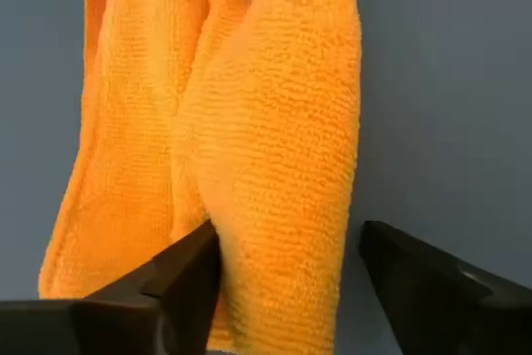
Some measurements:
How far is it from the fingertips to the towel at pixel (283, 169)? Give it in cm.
The fingertips are 3.0 centimetres from the towel at pixel (283, 169).

